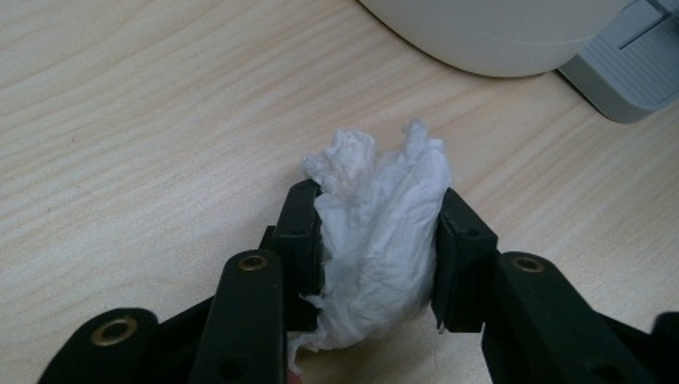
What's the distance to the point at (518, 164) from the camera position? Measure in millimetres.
Around 128 millimetres.
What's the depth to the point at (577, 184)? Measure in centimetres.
12.6 centimetres, roughly.
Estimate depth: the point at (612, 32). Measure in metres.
The depth is 0.139 metres.
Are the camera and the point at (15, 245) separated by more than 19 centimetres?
Nope
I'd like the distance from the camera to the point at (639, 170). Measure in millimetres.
It's 129 millimetres away.
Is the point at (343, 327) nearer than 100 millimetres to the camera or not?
Yep
